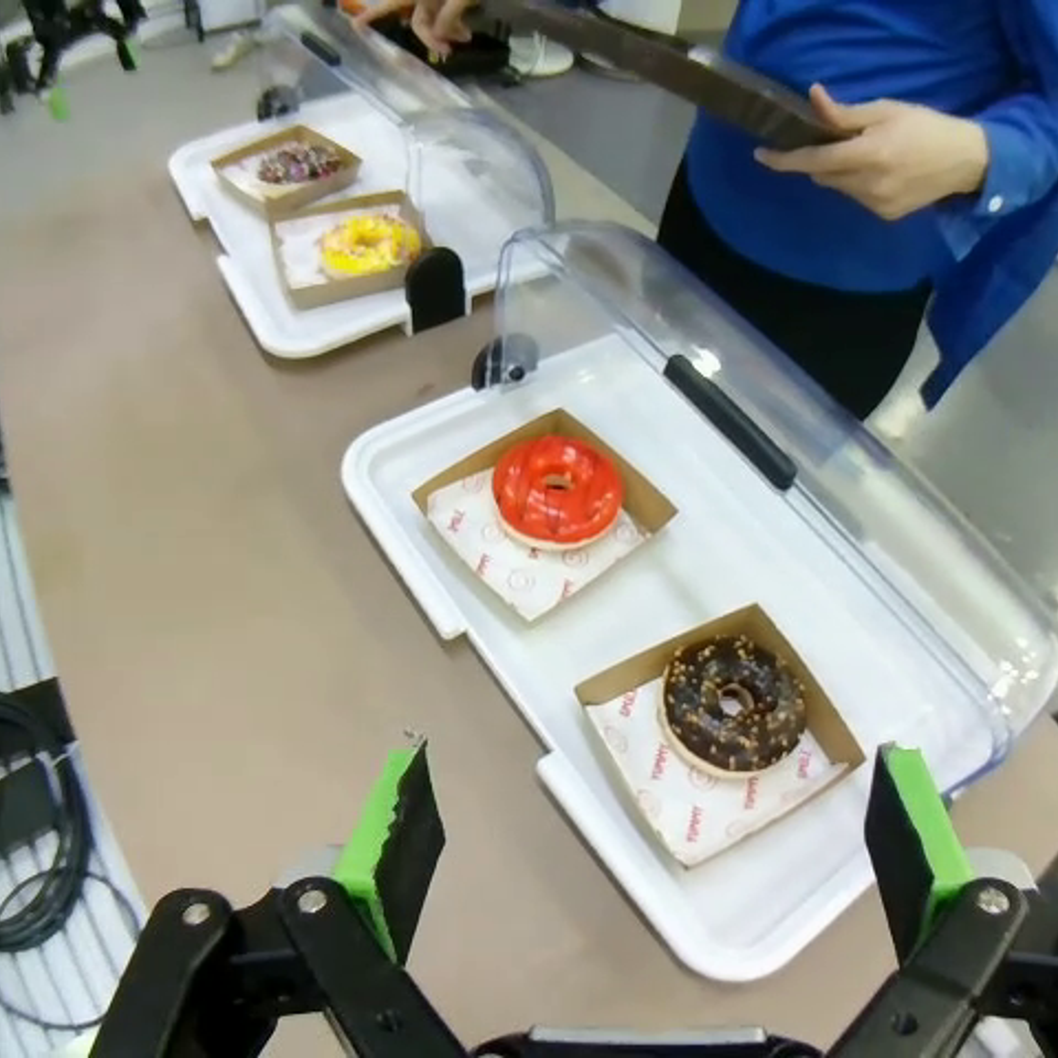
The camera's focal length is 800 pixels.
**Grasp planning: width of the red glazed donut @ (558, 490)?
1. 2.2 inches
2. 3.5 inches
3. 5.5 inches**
2.

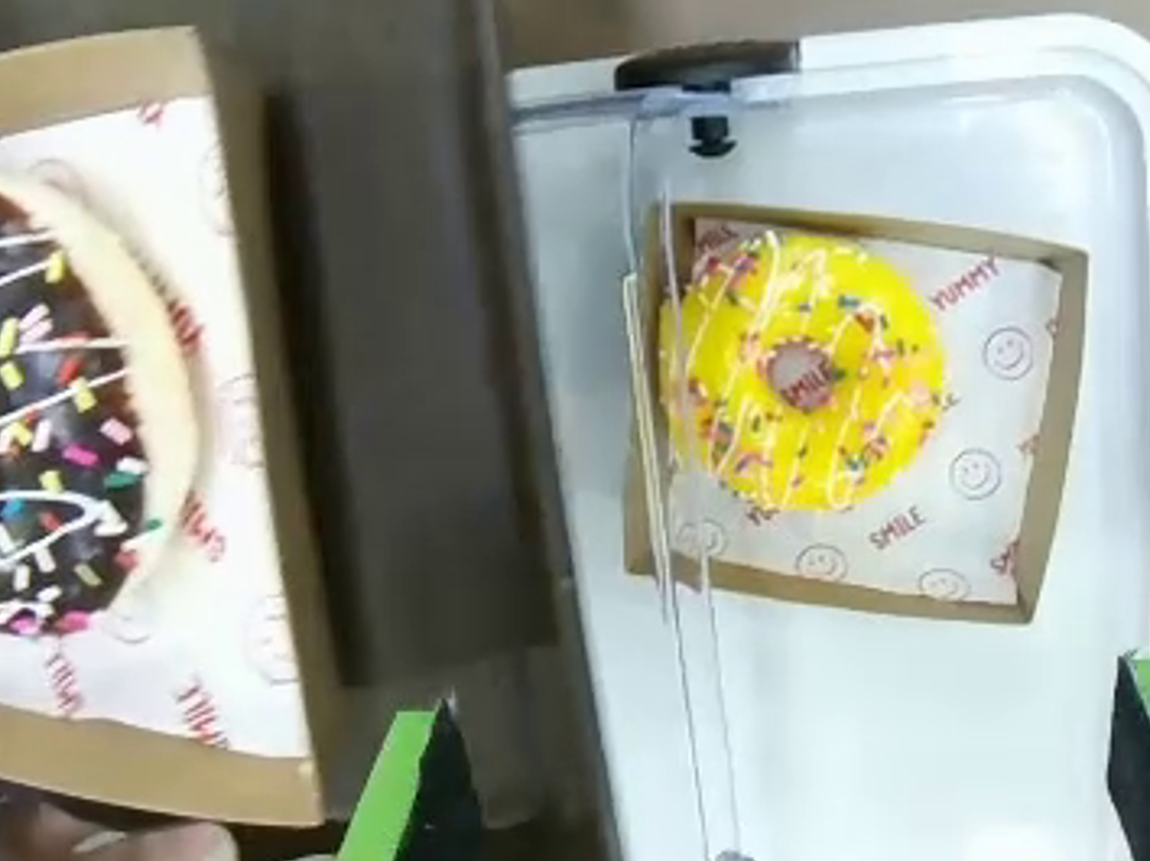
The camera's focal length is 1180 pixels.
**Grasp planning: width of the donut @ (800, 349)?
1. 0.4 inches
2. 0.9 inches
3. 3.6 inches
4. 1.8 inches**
3.

